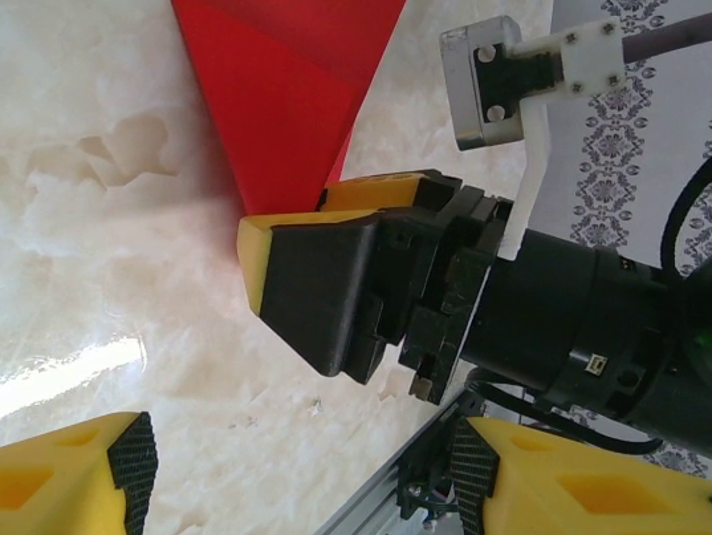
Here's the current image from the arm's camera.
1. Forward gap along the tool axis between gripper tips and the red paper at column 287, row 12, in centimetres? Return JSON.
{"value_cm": 17.6}
